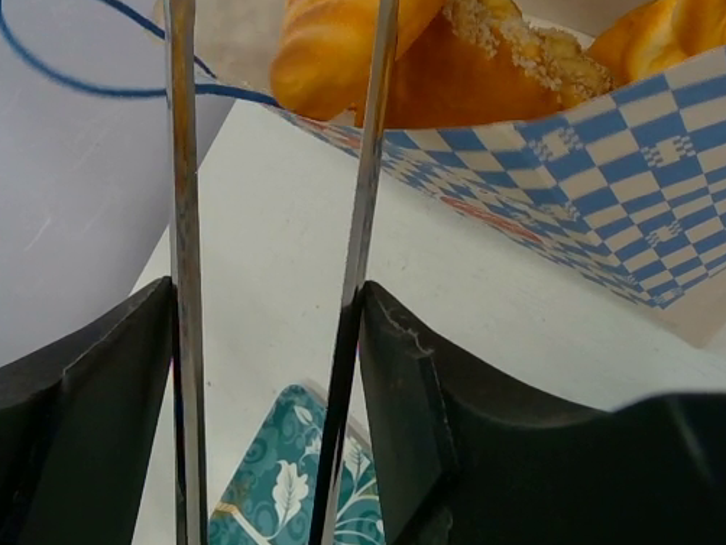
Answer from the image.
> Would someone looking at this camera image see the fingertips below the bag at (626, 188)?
Yes
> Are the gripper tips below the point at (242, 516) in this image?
No
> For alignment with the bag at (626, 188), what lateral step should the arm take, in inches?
4.4 inches right
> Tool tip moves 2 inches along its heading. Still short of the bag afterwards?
No
